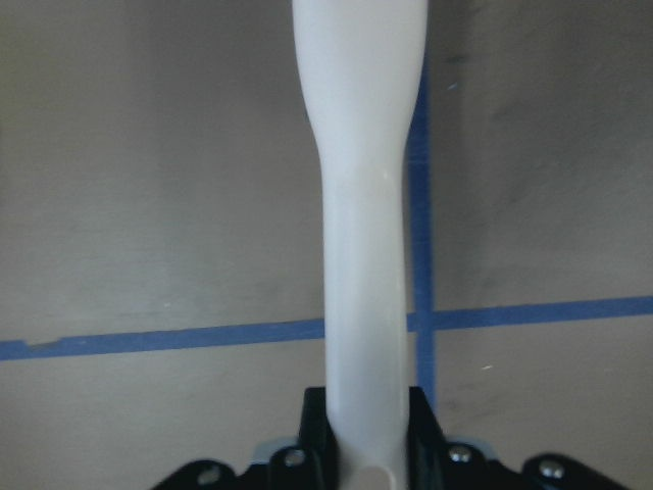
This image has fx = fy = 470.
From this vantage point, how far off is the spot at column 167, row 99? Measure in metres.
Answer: 0.202
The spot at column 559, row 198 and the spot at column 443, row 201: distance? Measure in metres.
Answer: 0.055
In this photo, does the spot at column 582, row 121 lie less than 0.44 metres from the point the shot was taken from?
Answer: yep
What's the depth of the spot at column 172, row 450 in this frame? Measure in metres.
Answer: 0.242
